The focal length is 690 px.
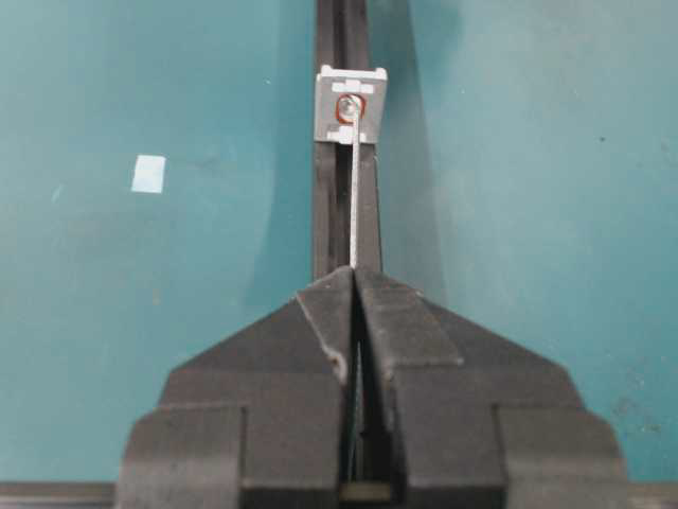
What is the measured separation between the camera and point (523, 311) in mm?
236

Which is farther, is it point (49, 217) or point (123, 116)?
point (123, 116)

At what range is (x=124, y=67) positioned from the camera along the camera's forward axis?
28.7 centimetres

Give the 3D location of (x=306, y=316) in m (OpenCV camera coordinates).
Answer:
(-0.005, 0.009, 0.118)

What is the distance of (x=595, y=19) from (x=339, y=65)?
0.516ft

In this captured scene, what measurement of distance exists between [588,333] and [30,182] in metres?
0.204

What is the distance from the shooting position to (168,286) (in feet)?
0.755

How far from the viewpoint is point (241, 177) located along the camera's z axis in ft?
0.850

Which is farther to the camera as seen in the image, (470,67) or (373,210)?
(470,67)

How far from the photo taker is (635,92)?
304 mm

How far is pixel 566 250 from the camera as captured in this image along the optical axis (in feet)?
0.827

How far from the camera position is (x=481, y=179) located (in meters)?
0.268

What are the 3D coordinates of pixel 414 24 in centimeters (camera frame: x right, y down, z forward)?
(3.7, -11.1, 31.9)

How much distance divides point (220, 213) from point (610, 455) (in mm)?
191

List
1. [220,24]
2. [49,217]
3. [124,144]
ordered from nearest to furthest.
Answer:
[49,217], [124,144], [220,24]

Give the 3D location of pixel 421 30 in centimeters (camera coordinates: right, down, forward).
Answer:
(4.0, -10.8, 31.8)

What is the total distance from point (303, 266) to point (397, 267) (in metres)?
0.033

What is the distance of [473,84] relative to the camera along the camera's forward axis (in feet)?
0.982

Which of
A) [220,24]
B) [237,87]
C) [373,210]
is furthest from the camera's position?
[220,24]

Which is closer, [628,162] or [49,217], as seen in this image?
[49,217]

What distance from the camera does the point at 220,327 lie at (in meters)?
0.223

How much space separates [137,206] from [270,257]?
0.173 ft

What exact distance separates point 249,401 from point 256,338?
0.074 feet
